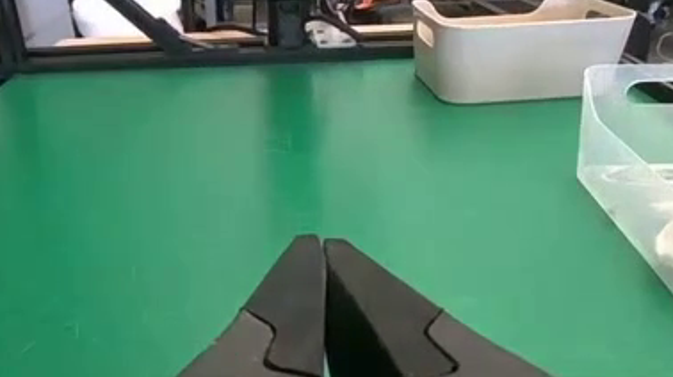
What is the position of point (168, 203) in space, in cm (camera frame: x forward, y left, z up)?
(42.5, 12.7, -1.2)

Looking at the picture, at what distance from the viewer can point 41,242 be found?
1.230 feet

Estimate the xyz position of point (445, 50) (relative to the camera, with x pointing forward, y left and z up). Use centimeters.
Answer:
(57.4, -10.4, 13.4)

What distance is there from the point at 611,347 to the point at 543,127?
0.284 meters

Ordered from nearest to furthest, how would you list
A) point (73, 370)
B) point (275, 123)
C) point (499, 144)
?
point (73, 370) < point (499, 144) < point (275, 123)

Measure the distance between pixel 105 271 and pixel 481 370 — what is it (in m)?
0.330

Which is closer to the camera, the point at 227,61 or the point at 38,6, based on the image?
the point at 227,61

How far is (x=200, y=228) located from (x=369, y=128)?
21.5 centimetres

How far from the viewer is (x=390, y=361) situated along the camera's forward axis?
0.222 feet

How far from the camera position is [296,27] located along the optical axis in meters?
0.717

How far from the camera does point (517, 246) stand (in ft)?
1.280

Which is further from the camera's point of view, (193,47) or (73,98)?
(193,47)

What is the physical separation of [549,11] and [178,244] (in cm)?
51.3

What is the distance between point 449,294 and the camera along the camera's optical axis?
1.137 ft

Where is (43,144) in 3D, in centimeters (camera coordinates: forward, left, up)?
(51.0, 27.4, 4.0)

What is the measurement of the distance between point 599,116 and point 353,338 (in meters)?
0.431

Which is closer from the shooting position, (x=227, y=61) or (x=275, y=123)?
(x=275, y=123)

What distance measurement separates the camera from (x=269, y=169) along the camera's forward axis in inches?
18.69

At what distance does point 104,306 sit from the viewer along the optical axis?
12.72 inches

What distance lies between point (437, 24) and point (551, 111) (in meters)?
0.141

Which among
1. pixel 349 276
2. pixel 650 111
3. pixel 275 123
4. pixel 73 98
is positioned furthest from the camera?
pixel 73 98

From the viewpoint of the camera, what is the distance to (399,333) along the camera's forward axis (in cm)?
7.2

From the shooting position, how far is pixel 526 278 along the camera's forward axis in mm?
361
